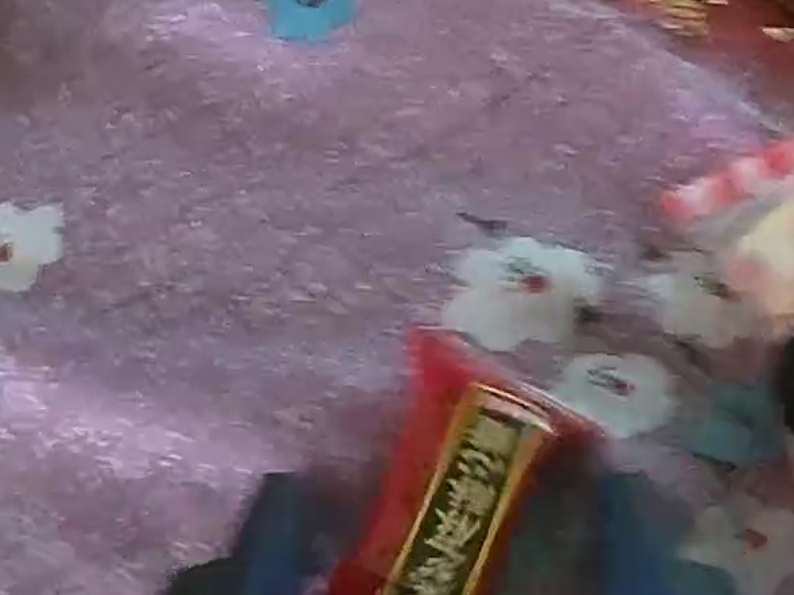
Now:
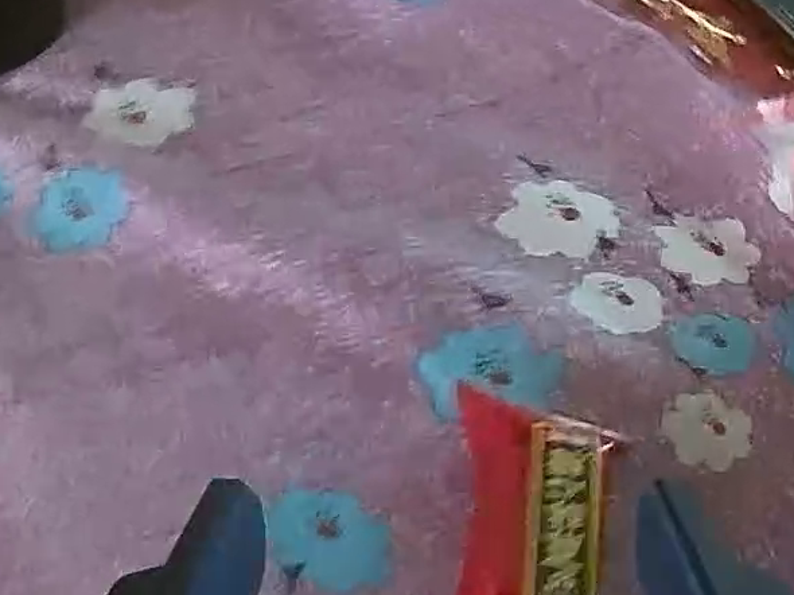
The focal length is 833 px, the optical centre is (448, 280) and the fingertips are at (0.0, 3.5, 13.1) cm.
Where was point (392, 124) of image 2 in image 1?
[297, 207]
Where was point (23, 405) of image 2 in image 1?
out of view
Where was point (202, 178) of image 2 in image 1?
[79, 327]
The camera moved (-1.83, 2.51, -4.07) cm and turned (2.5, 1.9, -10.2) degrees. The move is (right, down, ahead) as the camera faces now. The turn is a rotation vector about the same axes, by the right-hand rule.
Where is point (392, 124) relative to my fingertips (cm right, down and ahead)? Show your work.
Same point in image 1: (297, 207)
Lens distortion: small
With the camera's turn undone = (297, 207) rotated by (-2.5, -1.9, 10.2) degrees = (281, 215)
Disparity in x = 281 - 392 = -111 px
Pixels from centre = 281 - 448 = -167 px
Depth = (focal length * move right - pixels from centre * move ahead) / disparity = (833 * (-1.83) - (-167) * (-4.07)) / (-111) = (-1524.39 - 679.69) / (-111) = -2204.08 / (-111) = 19.9 cm
Right of the camera = (x - centre x) * depth / focal length = (392 - 448) * 19.9 / 833 = -1.3 cm
Down from the camera = (y - centre y) * depth / focal length = (124 - 280) * 19.9 / 833 = -3.7 cm
Offset = (right, down, depth) - fingertips = (-1.3, -3.7, 19.9) - (0.0, 3.5, 13.1) = (-1.3, -7.2, 6.8) cm
Between the fingers? no
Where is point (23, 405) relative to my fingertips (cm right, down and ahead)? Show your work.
Same point in image 1: out of view, so can't triangulate
Estimated depth ≈ 14.4 cm
Right of the camera ≈ -8.2 cm
Down from the camera ≈ 2.4 cm
Offset = (right, down, depth) - fingertips = (-8.2, 2.4, 14.4) - (0.0, 3.5, 13.1) = (-8.2, -1.1, 1.3) cm
Between the fingers? no
